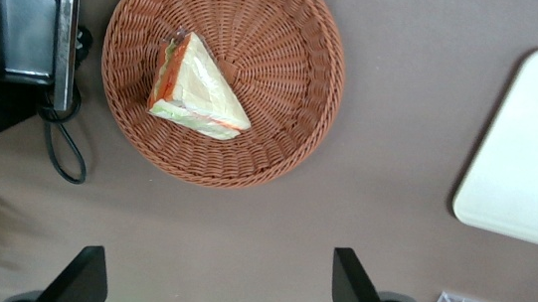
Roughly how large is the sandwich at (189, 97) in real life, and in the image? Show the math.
Physical size ≈ 12.6 cm
Opposite edges: (160, 50), (213, 137)
Apparent size = √((213 − 160)² + (137 − 50)²) = 102 px
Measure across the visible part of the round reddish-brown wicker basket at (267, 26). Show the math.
Physical size ≈ 28.8 cm
Opposite edges: (102, 67), (343, 67)
Apparent size = 343 − 102 = 241 px
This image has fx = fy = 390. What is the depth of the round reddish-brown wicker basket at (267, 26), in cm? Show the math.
Depth = focal length × physical size / apparent size = 390 × 28.8 / 241 = 46.6 cm
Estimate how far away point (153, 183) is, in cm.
57.5
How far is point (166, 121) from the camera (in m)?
0.532
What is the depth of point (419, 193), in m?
0.564
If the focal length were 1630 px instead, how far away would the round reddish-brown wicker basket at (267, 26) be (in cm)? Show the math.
Depth = focal length × physical size / apparent size = 1630 × 28.8 / 241 = 194.8 cm
